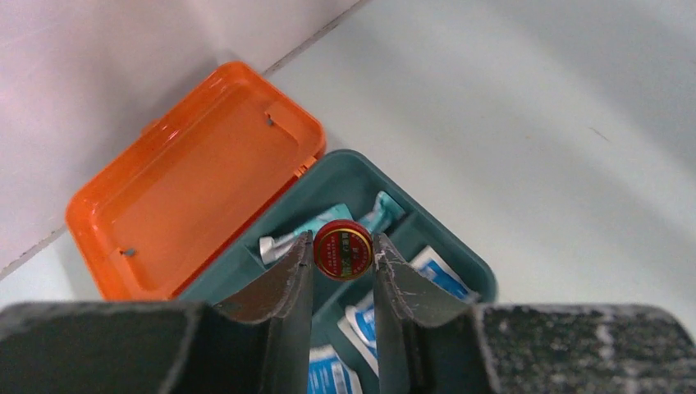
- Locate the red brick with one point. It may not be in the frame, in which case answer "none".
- none
